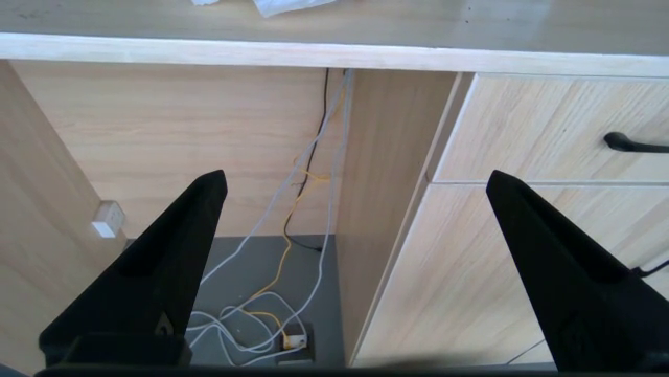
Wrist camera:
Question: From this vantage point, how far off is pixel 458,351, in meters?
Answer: 0.802 m

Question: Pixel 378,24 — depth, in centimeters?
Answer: 27.5 cm

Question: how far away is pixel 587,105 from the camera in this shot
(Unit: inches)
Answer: 12.6 in

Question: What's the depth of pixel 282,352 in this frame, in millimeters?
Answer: 990 mm

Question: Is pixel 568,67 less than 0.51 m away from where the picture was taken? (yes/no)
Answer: Yes

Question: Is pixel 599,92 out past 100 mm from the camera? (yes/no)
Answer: Yes

